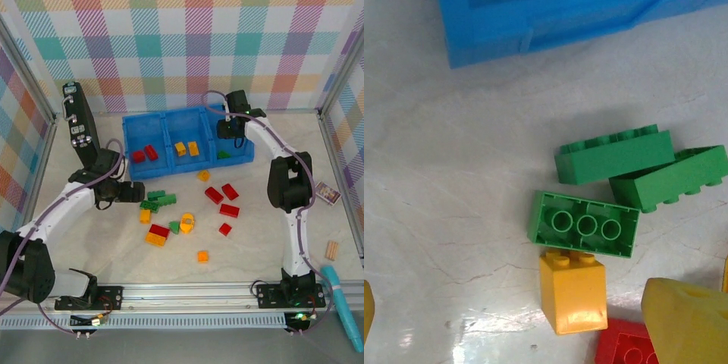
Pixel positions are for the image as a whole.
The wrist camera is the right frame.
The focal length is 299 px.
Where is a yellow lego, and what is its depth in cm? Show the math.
Pixel: (571, 291)
Endpoints: (571, 251), (575, 333)
Span in the image = √((575 - 571)² + (333 - 251)²) = 82 px
Physical span ≈ 4.7 cm
Depth = focal length × physical span / span in the image = 299 × 4.7 / 82 = 17.1 cm
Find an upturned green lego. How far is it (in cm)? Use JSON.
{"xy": [585, 224], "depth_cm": 18.8}
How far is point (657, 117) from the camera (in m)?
0.209
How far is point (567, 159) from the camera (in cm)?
17.7
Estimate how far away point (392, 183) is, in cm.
18.5
